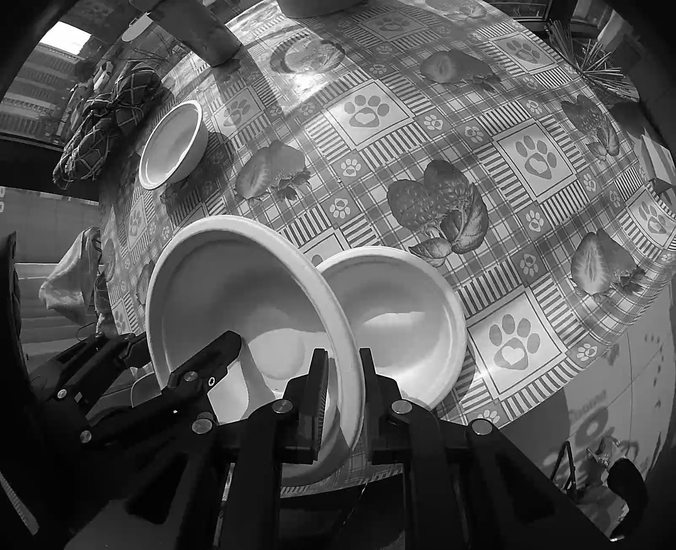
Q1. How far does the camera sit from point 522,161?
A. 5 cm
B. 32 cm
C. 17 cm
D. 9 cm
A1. C.

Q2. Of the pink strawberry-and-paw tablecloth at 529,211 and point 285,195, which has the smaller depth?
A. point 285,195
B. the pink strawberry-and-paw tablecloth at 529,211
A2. B.

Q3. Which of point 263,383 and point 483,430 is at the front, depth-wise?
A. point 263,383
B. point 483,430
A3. B.

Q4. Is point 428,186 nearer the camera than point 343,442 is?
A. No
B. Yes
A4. A.

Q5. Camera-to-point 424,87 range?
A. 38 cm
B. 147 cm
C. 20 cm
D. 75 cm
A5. C.

